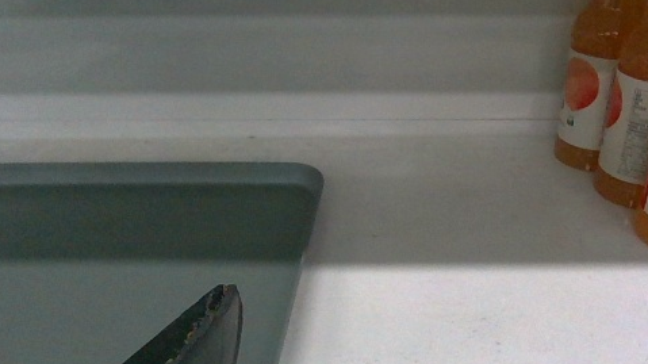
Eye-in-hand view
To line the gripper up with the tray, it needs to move 20.3 centimetres to the left.
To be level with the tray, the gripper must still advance 16.1 centimetres.
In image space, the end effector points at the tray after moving down.
